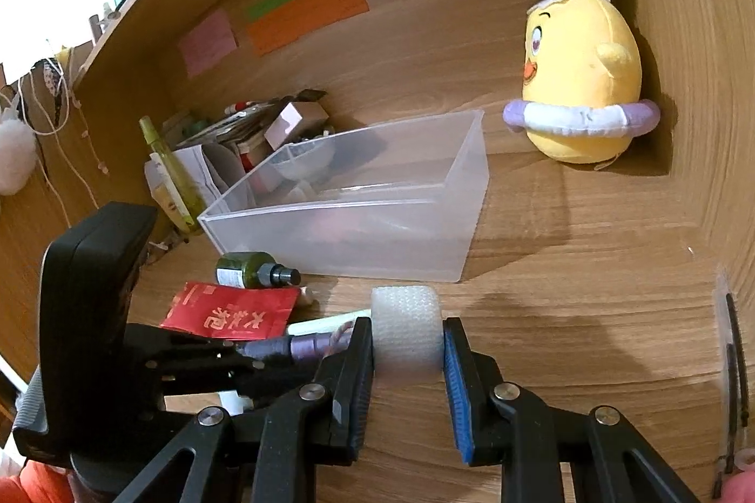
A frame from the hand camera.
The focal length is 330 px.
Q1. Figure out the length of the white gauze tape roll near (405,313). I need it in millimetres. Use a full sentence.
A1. The estimate for the length of the white gauze tape roll near (405,313) is 36 mm.

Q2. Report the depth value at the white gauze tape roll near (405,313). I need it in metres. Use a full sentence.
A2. From the viewpoint of this photo, the white gauze tape roll near (405,313) is 0.113 m away.

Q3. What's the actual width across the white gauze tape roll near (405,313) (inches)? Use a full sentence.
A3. Width-wise, the white gauze tape roll near (405,313) comes in at 0.9 in.

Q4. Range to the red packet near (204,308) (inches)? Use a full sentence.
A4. The distance from the camera to the red packet near (204,308) is 9.5 in.

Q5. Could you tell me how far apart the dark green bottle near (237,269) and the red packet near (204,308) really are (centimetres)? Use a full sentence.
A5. distance from the dark green bottle near (237,269) to the red packet near (204,308) is roughly 4.6 cm

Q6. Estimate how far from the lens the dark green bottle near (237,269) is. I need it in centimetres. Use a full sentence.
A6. The dark green bottle near (237,269) sits 26.7 cm from the camera.

